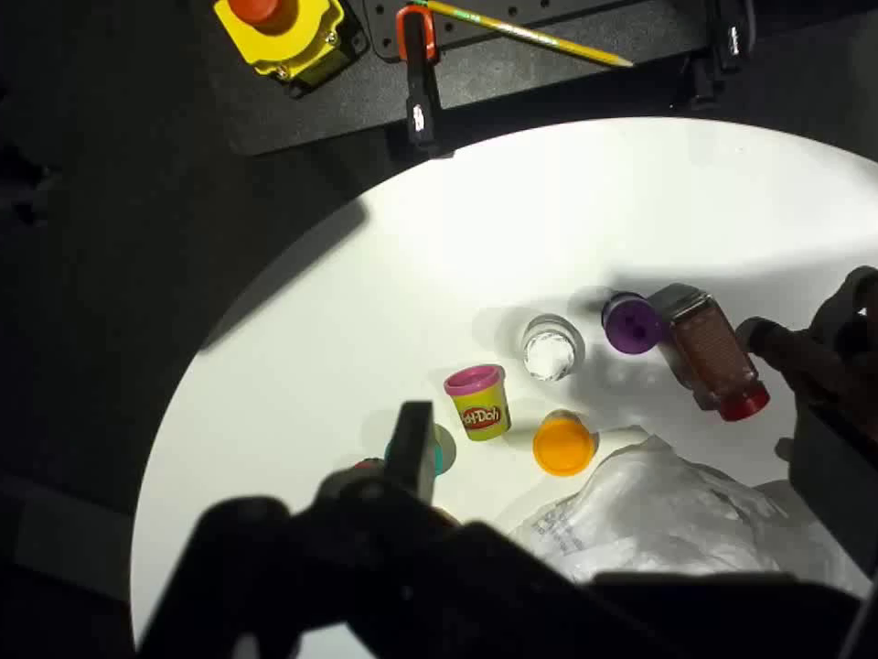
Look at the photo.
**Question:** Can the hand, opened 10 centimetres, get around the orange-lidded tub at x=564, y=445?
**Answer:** Yep

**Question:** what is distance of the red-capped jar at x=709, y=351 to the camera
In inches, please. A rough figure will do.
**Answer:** 21

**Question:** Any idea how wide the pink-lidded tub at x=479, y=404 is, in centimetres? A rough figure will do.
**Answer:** 5

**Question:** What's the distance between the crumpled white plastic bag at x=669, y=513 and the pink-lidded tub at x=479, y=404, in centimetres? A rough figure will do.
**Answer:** 20

